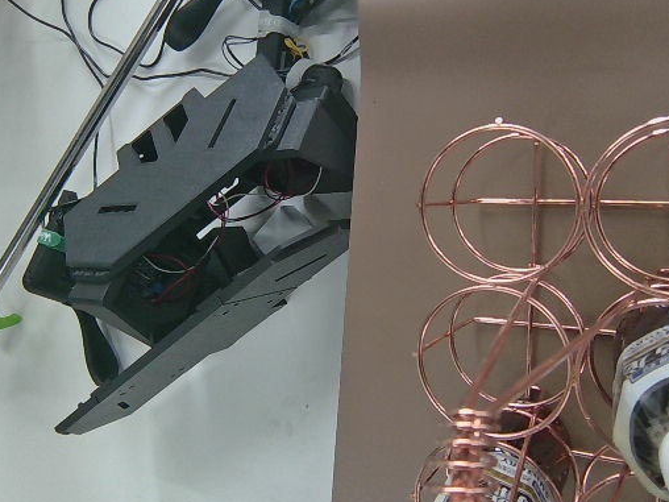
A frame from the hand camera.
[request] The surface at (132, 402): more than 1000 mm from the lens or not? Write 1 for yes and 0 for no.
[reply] 0
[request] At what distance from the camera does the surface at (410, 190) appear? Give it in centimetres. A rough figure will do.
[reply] 47 cm
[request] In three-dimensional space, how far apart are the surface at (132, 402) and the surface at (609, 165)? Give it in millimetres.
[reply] 529 mm
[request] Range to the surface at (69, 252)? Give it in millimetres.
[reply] 548 mm
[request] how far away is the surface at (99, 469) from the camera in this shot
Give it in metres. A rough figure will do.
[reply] 0.82 m
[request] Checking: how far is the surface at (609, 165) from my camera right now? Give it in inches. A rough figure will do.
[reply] 16 in
